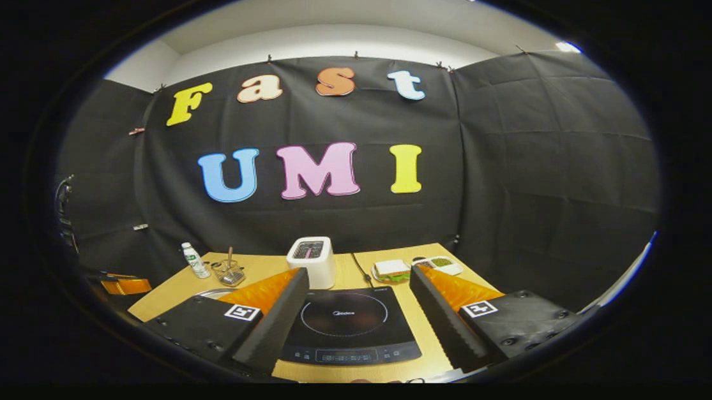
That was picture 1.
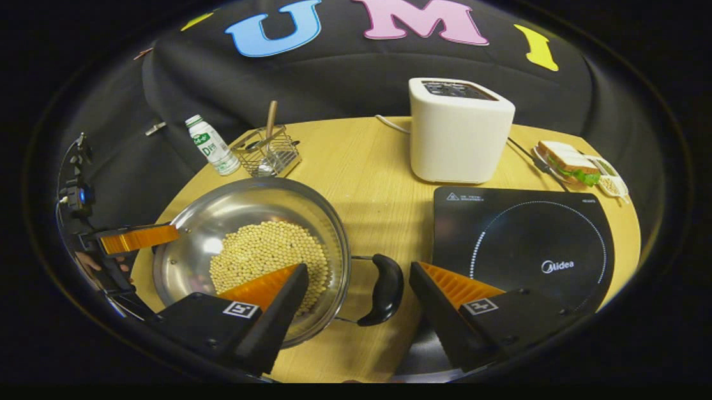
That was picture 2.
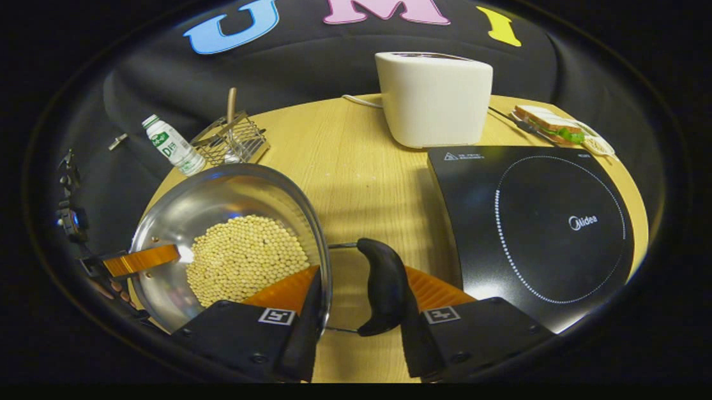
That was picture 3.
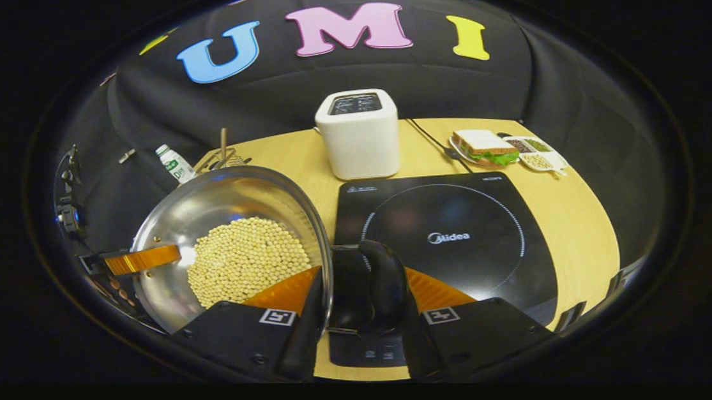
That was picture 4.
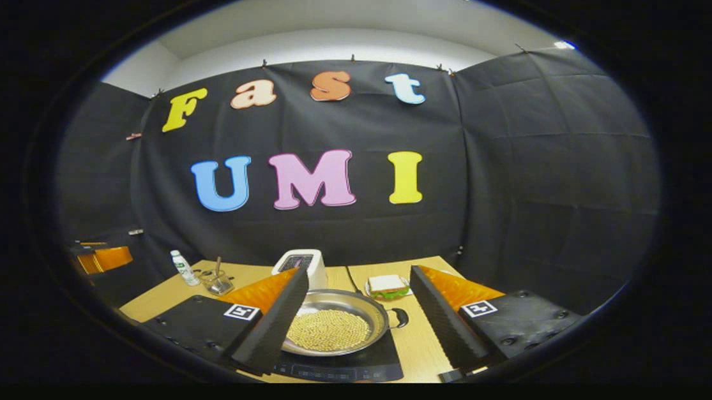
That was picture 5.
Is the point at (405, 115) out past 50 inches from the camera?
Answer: no
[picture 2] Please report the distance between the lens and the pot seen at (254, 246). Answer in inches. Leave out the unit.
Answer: 8
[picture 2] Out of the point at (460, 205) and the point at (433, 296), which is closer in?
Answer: point at (433, 296)
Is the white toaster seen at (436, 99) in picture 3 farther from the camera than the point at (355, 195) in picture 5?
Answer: no
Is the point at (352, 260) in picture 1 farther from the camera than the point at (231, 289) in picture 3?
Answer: yes
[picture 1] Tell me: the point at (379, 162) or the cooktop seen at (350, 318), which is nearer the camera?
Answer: cooktop seen at (350, 318)
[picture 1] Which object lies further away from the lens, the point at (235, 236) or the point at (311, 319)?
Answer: point at (235, 236)
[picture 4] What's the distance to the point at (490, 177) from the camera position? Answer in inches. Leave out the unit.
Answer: 10
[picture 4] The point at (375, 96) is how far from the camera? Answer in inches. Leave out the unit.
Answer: 13
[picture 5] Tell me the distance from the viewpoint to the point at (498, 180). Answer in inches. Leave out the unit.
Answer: 30
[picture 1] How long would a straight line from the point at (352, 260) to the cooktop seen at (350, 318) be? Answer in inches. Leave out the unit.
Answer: 16
